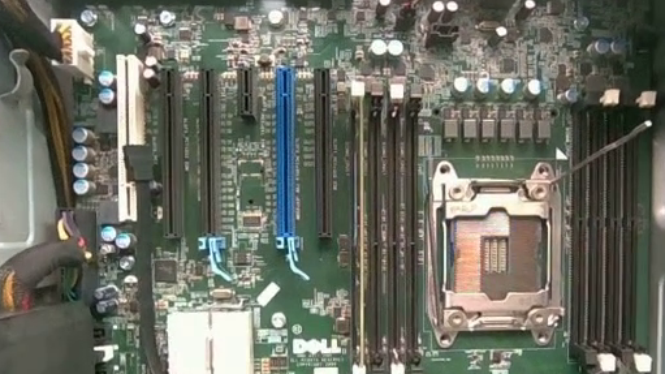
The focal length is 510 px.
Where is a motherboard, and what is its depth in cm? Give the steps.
Position in the image: (371, 243)
Opposite edges: (99, 254), (646, 234)
Apparent span = sqrt((646 - 99)^2 + (254 - 234)^2) = 547 px
Real span ≈ 30.6 cm
Distance = focal length * real span / apparent span = 510 * 30.6 / 547 = 28.5 cm
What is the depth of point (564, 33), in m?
0.288
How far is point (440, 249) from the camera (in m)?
0.287
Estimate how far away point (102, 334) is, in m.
0.276
